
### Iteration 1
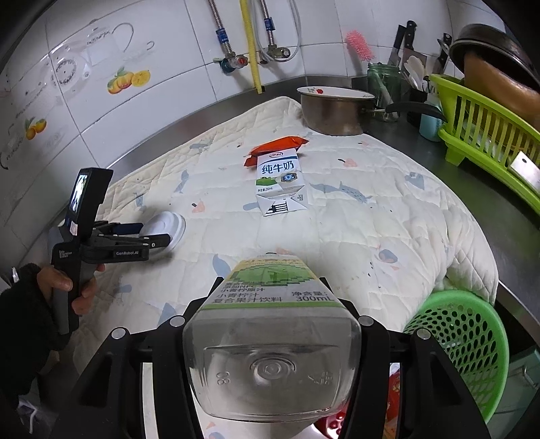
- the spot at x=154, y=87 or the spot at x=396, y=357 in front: The spot at x=396, y=357
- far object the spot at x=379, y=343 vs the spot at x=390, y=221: The spot at x=390, y=221
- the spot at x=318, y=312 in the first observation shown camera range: 0.074 m
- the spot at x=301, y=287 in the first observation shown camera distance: 0.092 m

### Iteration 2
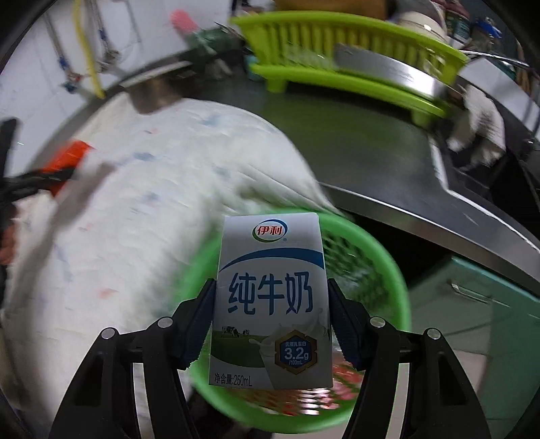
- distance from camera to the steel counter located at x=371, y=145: 0.244 m
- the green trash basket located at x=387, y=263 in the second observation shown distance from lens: 0.219 m
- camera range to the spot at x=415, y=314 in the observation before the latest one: 0.171 m
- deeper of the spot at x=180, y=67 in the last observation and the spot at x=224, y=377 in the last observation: The spot at x=180, y=67 in the last observation
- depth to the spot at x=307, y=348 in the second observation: 0.089 m
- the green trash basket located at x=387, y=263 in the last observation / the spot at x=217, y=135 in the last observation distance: 0.277 m
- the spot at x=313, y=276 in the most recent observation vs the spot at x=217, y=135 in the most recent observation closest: The spot at x=313, y=276 in the most recent observation
